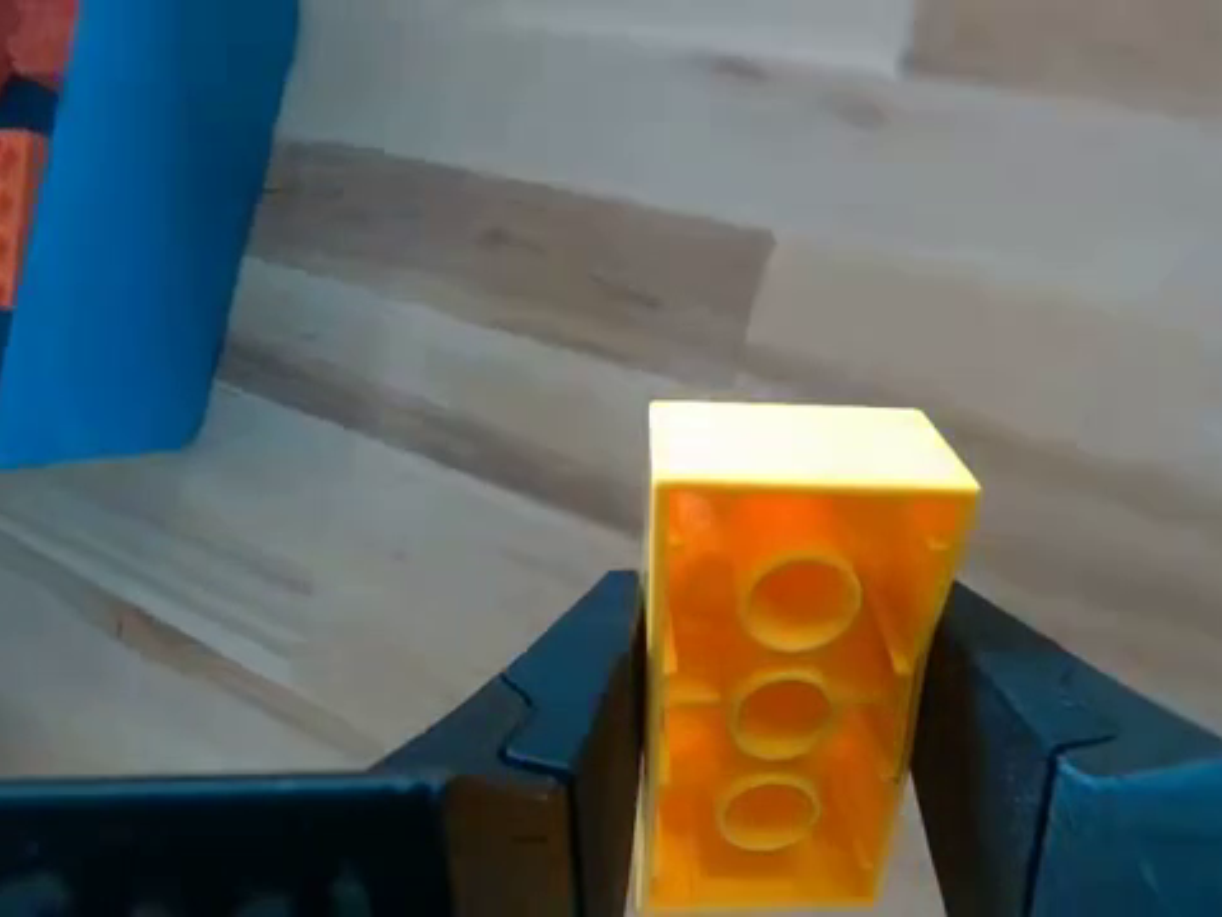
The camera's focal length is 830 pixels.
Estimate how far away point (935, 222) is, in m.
0.20
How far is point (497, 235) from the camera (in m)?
0.25
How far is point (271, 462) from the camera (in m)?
0.28
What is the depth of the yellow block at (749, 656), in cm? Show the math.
True size ≈ 2.8 cm
Edges: (650, 654), (922, 660)
Size in the image = sqrt((922 - 650)^2 + (660 - 654)^2) = 272 px
Distance from the camera = focal length * true size / size in the image = 830 * 2.8 / 272 = 8.5 cm
